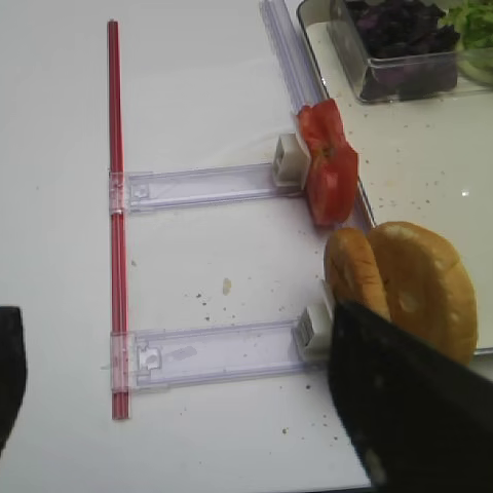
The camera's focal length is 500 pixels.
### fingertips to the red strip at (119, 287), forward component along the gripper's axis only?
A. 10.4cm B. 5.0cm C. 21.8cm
C. 21.8cm

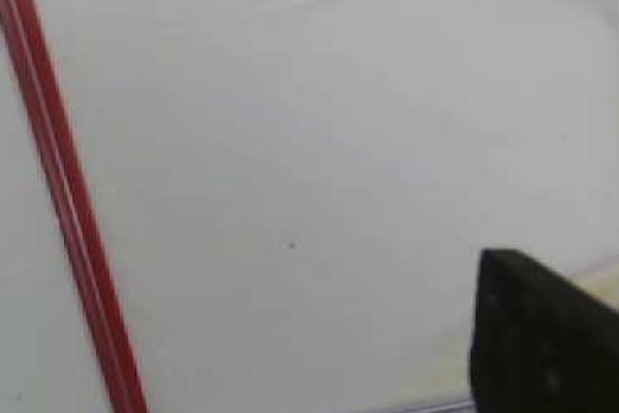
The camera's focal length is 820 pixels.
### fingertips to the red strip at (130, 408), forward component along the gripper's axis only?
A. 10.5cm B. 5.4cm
A. 10.5cm

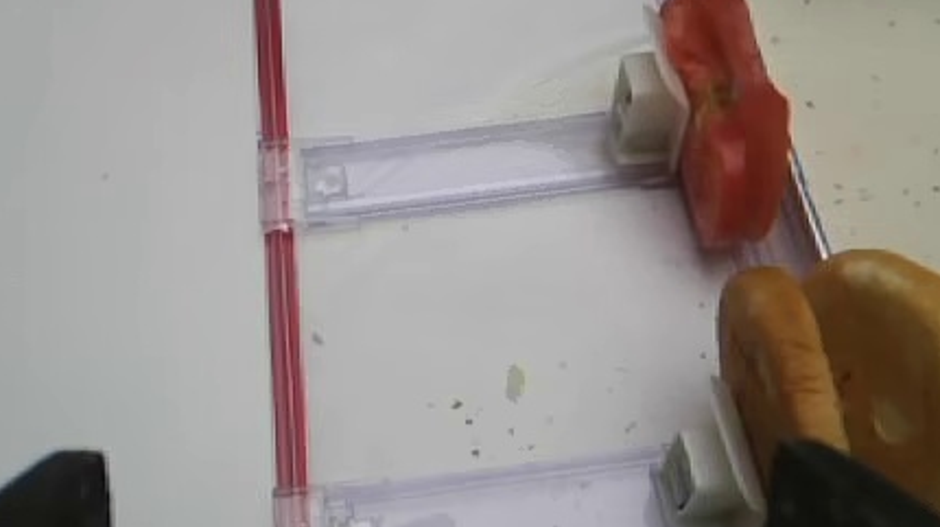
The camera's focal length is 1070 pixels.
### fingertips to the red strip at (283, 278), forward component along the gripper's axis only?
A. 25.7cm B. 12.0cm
A. 25.7cm

